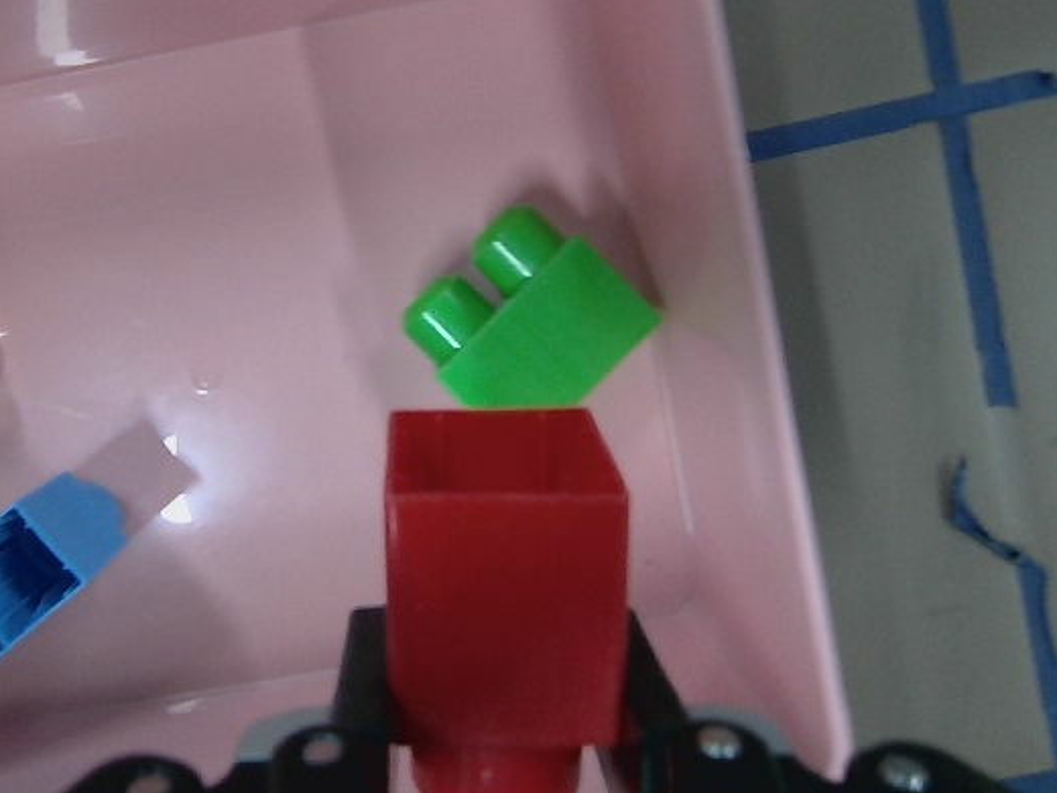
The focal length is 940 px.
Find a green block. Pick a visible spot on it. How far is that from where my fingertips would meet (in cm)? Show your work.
Where the fingertips would meet: at (494, 670), depth: about 16.0 cm
Green block: at (570, 318), depth: about 28.9 cm
Forward = object depth - fingertip depth = 28.9 - 16.0 = 12.9 cm
Right of the fingertips: about 3.2 cm
Down from the fingertips: about -6.0 cm
Straight-line distance = sqrt(forward^2 + right^2 + down^2) = sqrt(12.9^2 + 3.2^2 + (-6.0)^2) = 14.6 cm
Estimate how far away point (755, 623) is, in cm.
27.0
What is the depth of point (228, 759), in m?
0.294
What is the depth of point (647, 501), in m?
0.323
